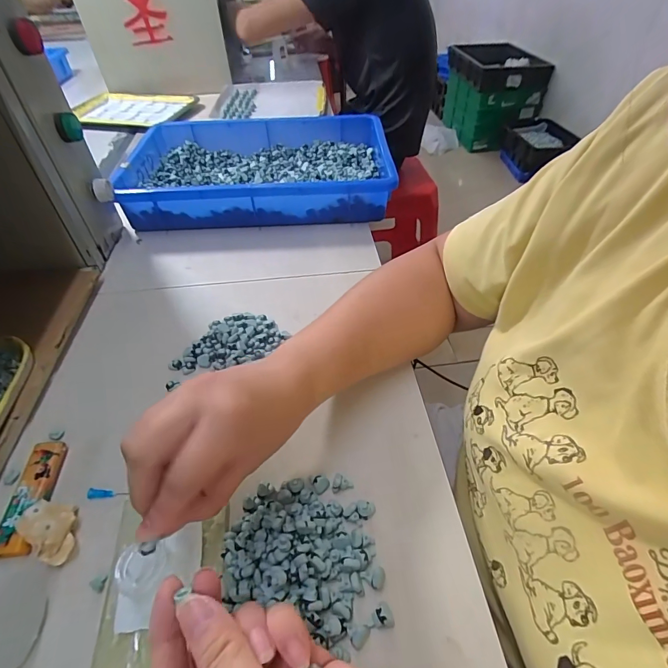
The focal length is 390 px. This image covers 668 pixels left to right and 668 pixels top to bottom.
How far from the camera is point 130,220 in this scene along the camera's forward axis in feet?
1.742

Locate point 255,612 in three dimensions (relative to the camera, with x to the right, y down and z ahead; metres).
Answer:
(-0.036, 0.130, 0.184)

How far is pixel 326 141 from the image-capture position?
66.7 centimetres

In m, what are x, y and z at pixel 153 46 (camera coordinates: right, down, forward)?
(-0.424, -0.674, 0.924)

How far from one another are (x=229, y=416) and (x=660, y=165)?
10.06 inches

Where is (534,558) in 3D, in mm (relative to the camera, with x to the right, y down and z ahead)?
(113, 126, 222)

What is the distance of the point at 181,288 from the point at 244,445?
29.3cm

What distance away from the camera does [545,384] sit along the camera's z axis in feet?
0.795

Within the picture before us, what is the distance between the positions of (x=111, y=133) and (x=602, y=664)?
40.85 inches

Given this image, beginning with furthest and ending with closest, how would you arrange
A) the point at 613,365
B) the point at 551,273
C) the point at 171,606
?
the point at 551,273 > the point at 613,365 > the point at 171,606

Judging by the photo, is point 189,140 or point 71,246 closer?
point 71,246

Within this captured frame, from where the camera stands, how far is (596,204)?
0.742 feet

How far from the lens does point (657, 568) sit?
172 millimetres

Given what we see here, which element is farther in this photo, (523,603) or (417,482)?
(417,482)

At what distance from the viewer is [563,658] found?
0.194 meters

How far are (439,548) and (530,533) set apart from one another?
5.8cm

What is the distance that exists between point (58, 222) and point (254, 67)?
42.66 inches

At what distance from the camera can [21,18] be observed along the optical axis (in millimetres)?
372

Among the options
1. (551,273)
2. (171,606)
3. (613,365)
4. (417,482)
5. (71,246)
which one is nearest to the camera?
(171,606)

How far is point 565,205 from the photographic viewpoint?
0.794 ft

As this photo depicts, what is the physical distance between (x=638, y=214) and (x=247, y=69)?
4.393 feet

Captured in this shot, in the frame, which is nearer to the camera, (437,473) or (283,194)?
(437,473)

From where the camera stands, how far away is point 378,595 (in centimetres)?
23.7
